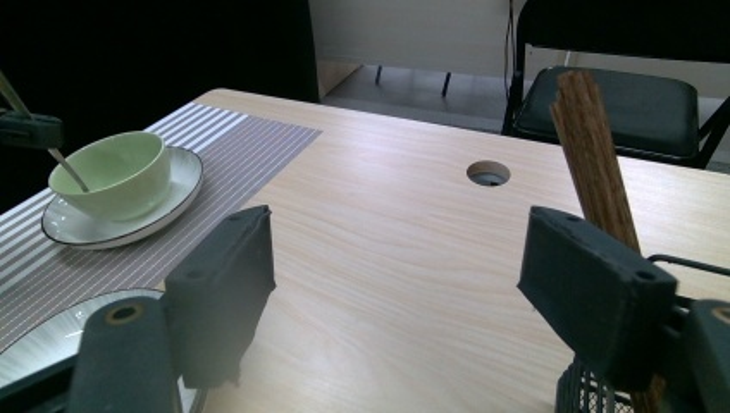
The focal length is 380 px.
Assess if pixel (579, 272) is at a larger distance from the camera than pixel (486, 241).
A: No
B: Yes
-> A
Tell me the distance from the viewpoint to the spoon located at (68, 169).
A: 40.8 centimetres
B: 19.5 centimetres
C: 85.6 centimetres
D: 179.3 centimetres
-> A
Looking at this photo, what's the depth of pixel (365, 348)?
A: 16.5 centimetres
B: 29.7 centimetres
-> B
